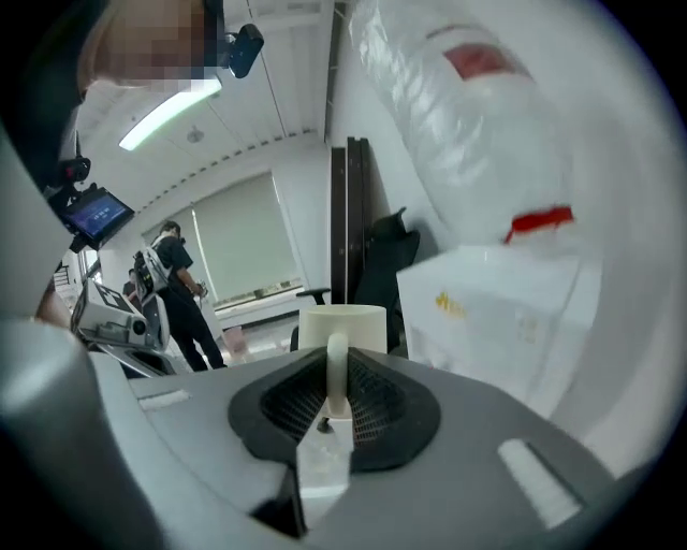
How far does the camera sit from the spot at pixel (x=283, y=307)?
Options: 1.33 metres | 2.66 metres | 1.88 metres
2.66 metres
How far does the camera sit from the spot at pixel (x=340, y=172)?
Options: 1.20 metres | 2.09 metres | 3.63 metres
1.20 metres
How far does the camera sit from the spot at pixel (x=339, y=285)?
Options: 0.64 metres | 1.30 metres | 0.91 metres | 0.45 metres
1.30 metres
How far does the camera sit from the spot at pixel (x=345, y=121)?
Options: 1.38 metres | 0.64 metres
1.38 metres
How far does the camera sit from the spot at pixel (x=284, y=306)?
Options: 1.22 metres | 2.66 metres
2.66 metres
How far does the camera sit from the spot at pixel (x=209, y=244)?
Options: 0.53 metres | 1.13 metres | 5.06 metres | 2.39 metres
2.39 metres
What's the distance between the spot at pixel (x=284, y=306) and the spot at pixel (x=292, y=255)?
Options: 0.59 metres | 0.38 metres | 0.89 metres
0.89 metres
